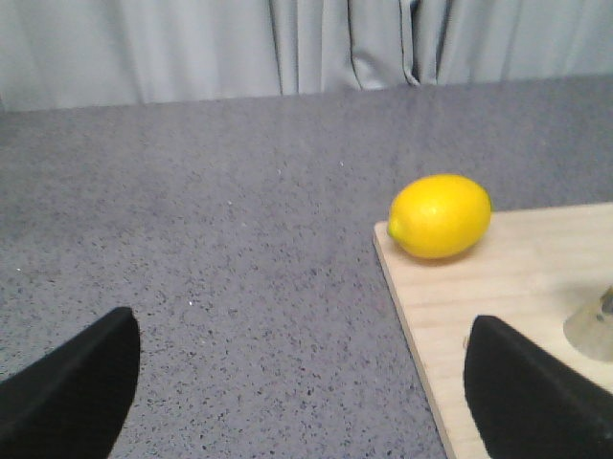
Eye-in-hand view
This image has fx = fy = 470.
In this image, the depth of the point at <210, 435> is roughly 0.299 meters.
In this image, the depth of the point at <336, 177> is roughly 0.520 meters.
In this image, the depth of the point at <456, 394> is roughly 0.300 meters.
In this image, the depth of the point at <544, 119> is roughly 0.619 meters.
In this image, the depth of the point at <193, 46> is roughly 0.640 meters.
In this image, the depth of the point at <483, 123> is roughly 0.612 meters.
